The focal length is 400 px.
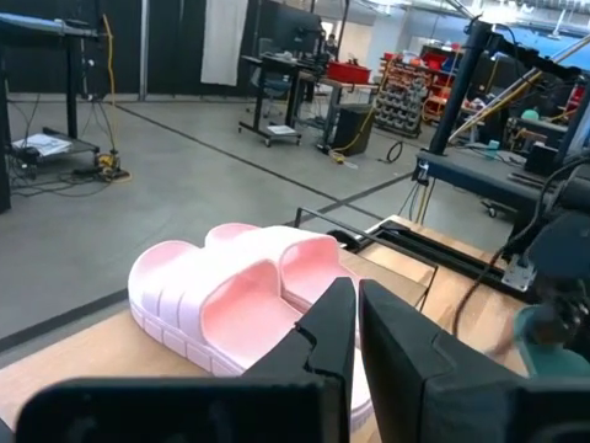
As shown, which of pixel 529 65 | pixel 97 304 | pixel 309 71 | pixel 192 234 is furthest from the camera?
pixel 309 71

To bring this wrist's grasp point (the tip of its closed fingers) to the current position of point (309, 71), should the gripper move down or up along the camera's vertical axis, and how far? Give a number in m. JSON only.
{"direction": "up", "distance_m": 2.138}

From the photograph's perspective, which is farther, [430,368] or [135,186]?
[135,186]

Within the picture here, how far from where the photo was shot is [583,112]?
3.350ft

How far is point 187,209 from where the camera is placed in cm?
314.0

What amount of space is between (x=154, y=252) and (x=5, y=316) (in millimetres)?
1927

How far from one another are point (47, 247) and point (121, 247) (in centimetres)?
39.3

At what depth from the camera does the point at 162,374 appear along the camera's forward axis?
0.306m

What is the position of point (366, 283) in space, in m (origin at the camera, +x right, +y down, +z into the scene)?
(0.018, 0.016, 0.100)

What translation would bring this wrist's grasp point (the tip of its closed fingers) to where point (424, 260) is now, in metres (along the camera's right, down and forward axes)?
(0.271, 0.066, 0.757)

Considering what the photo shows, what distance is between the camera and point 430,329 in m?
0.073

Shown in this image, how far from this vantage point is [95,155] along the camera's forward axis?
12.010ft

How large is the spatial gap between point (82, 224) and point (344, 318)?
2.994m

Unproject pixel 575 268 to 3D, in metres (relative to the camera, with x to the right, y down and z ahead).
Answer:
(0.302, 0.051, 0.405)

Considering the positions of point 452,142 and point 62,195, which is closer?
point 452,142

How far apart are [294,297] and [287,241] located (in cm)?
5.5

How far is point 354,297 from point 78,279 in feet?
7.934

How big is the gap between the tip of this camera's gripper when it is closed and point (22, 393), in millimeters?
280

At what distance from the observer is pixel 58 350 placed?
1.046 ft

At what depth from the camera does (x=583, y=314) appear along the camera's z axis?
416mm

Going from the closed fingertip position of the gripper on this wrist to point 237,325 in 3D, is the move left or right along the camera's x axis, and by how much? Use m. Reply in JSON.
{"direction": "left", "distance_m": 0.065}

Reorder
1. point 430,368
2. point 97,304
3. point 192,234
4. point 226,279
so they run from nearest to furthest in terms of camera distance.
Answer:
point 430,368 < point 226,279 < point 97,304 < point 192,234

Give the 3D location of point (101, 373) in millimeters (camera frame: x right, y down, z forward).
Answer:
(-144, 113, 304)

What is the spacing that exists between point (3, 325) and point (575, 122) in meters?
2.329

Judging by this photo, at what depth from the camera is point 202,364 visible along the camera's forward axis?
310mm

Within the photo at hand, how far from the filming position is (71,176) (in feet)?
11.046
